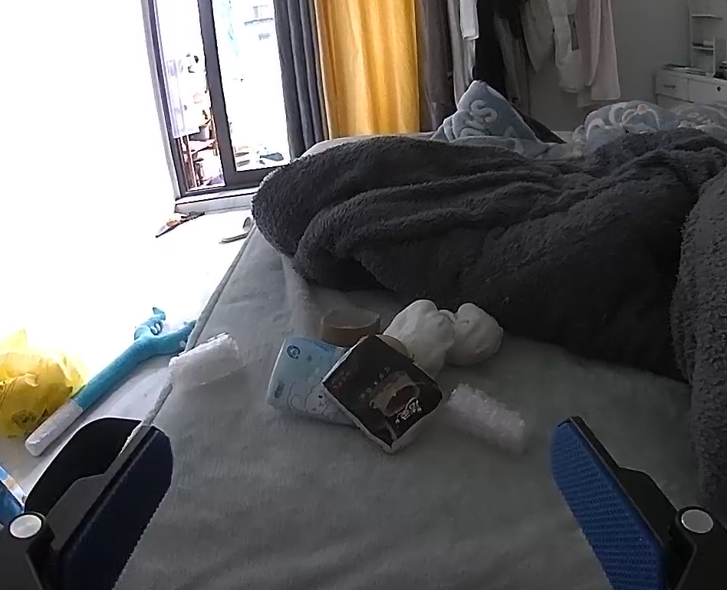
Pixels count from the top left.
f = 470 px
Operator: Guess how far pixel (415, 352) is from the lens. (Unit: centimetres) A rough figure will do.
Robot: approx. 36 centimetres
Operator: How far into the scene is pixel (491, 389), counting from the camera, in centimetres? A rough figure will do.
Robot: approx. 37 centimetres
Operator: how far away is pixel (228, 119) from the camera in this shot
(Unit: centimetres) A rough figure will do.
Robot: approx. 237 centimetres
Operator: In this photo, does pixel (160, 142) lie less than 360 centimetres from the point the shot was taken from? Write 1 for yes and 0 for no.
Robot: 1
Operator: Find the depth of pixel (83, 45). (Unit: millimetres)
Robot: approx. 1487 millimetres
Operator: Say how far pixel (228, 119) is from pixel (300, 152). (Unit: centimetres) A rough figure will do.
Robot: approx. 59 centimetres
